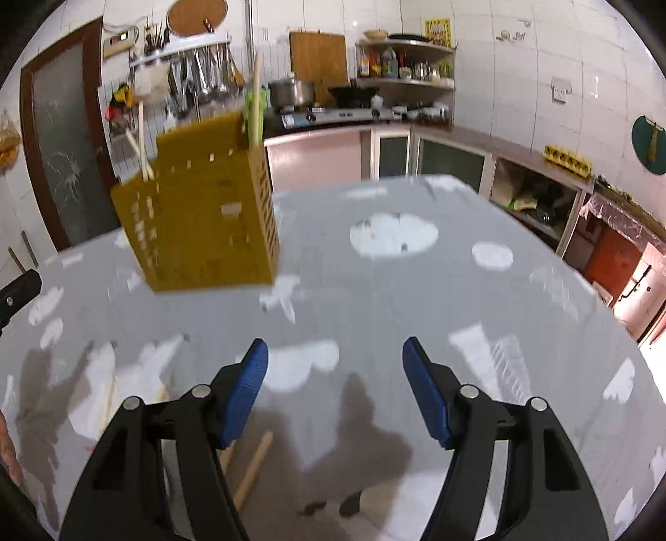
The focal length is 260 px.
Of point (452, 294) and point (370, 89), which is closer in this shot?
point (452, 294)

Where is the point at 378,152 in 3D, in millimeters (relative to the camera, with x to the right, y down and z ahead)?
(252, -685, 1328)

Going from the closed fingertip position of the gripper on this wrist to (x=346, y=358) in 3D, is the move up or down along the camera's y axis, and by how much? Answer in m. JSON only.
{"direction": "down", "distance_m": 0.026}

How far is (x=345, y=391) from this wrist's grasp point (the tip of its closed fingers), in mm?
54

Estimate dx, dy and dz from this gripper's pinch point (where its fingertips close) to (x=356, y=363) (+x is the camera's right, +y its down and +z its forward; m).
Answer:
(0.015, 0.029, 0.049)

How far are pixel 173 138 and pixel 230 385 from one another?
268 mm

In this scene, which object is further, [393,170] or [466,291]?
[393,170]

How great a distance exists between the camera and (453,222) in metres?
0.33

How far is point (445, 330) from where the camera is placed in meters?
0.19

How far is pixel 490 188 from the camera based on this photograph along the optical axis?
3.619ft

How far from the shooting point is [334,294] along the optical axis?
23.4cm

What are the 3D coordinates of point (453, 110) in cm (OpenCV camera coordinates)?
(92.1, -125.0, 152.6)

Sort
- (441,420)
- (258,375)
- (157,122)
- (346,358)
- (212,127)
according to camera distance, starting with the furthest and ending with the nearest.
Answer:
(157,122)
(212,127)
(346,358)
(258,375)
(441,420)

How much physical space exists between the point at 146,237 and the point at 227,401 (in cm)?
21.5

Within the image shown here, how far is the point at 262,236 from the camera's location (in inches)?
8.65

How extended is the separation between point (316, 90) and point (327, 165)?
65.8 centimetres

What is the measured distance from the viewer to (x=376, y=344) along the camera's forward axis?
18.9 cm

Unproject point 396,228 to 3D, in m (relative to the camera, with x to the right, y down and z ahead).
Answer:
(0.079, -0.057, 0.318)

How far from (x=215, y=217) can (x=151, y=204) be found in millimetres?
67

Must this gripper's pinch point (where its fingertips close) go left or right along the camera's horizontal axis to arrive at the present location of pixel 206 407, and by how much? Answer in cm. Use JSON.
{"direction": "left", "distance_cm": 4.2}

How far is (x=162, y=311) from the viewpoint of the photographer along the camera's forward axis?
22.1cm

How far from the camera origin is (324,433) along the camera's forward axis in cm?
13.8

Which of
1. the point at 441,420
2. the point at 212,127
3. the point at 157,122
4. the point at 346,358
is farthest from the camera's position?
the point at 157,122

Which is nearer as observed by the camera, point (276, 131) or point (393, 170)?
point (276, 131)

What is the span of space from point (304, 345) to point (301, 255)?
11.8 centimetres

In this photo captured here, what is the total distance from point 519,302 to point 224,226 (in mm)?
289

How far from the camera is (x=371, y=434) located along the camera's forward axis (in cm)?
13.5
